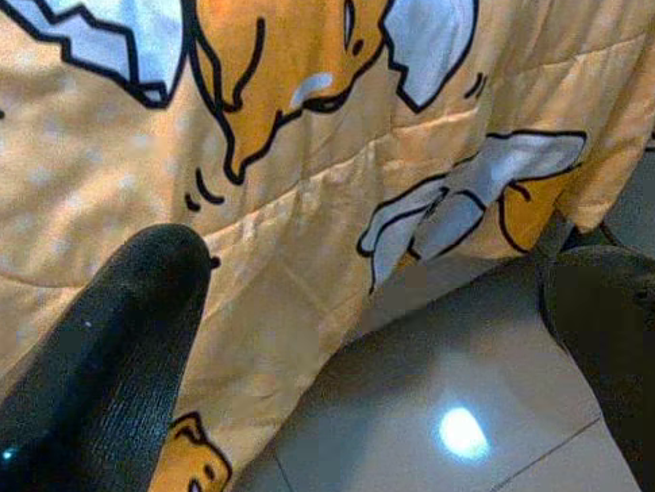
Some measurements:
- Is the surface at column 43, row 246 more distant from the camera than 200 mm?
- yes
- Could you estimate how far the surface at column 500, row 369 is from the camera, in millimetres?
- approx. 830 mm
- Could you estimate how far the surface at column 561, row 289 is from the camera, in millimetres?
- approx. 100 mm
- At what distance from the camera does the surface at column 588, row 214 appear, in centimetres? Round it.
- approx. 64 cm
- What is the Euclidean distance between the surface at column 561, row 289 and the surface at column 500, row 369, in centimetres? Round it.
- approx. 78 cm
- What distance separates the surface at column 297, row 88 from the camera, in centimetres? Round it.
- approx. 34 cm
